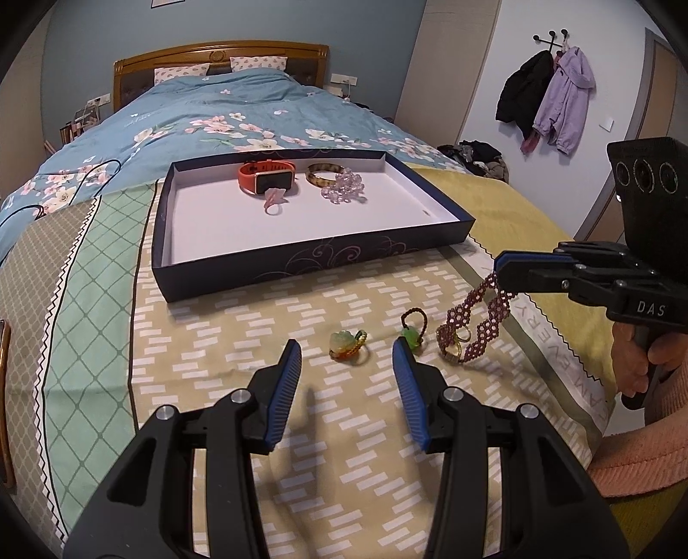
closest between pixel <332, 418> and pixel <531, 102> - Pixel <332, 418>
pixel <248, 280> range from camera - 0.18 meters
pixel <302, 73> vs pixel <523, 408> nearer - Pixel <523, 408>
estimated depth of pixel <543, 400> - 0.15 meters
